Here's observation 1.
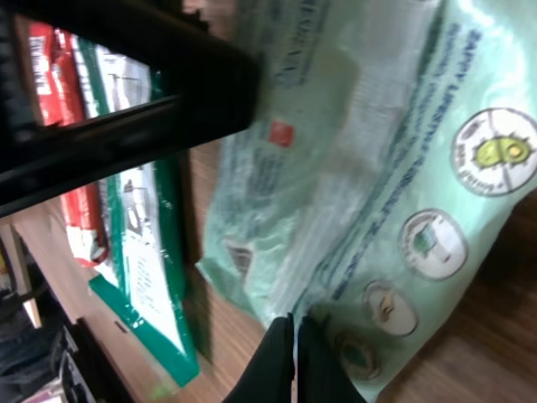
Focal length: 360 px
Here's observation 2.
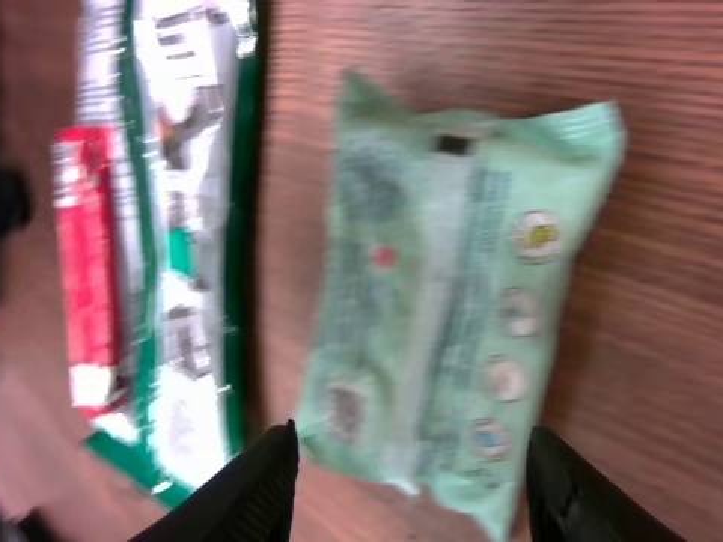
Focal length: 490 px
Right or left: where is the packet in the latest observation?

right

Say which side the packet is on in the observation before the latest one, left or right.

right

